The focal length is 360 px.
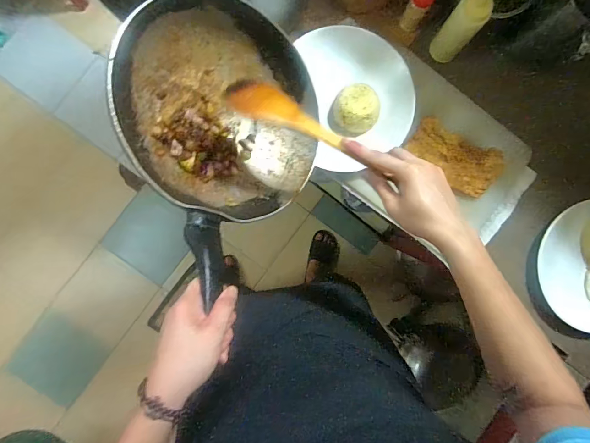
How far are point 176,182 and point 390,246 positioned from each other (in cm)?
107.1

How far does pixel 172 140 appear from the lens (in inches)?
19.05

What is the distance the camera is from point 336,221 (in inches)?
59.04

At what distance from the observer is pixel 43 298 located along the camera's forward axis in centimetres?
222.2

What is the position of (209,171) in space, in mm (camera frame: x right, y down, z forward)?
(-113, -69, 504)

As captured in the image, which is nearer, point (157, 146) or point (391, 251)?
point (157, 146)

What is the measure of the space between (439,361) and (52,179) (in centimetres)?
207.8

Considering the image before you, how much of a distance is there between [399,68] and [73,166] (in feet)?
6.552

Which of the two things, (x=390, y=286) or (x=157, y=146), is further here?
(x=390, y=286)

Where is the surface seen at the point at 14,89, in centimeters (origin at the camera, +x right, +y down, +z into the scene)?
(-127.1, -61.0, 178.9)

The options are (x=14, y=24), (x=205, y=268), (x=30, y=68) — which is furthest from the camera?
(x=30, y=68)

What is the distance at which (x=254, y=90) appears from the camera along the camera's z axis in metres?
0.415

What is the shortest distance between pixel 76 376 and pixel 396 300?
4.931ft

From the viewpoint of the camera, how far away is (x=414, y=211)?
0.383 m

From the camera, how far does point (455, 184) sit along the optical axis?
0.615m

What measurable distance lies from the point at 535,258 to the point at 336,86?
49.7 centimetres

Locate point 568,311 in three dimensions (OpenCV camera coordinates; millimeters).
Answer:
(525, 172, 626)

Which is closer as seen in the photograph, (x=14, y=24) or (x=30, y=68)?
(x=14, y=24)

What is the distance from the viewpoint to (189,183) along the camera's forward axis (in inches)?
19.31

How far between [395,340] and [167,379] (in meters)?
1.171

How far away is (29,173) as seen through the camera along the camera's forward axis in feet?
6.445

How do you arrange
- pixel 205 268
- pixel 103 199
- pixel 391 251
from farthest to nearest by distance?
pixel 103 199
pixel 391 251
pixel 205 268

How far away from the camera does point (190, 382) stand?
0.350 meters
